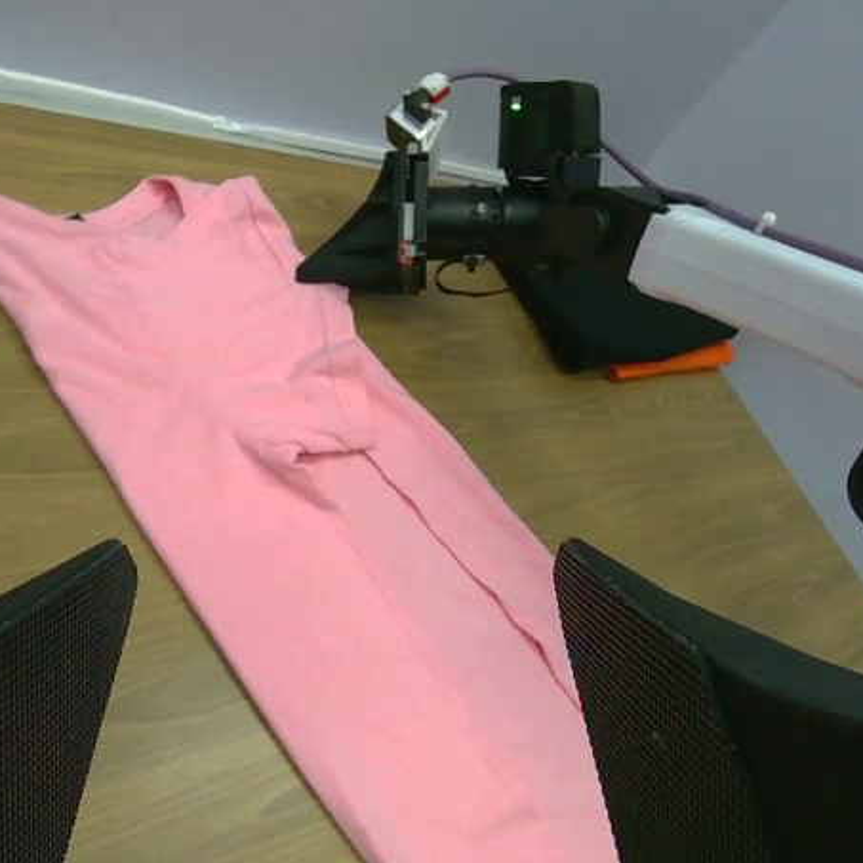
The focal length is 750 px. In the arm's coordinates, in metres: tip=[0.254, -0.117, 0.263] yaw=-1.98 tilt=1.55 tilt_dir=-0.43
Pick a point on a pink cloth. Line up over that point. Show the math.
Pink cloth: pixel (368, 585)
Spot straight below the gripper: (102, 814)
Gap right in the picture ≈ 0.132 m
Gap up in the picture ≈ 0.143 m
Picture right, in the arm's axes = (cos(yaw), sin(yaw)) = (cos(-1.98), sin(-1.98)) = (-0.398, -0.917)
Picture up, in the arm's axes = (-sin(yaw), cos(yaw)) = (0.917, -0.398)
Move = gap right × picture right + gap up × picture up = 0.132 × (-0.398, -0.917) + 0.143 × (0.917, -0.398) = (0.079, -0.178) m
Goal = tip + move = (0.254, -0.117) + (0.079, -0.178) = (0.333, -0.295) m
Length of the move = √(0.079² + (-0.178)²) = 0.195 m
Lined up before moving (within 0.02 m)? 0.195 ≥ 0.02, so no
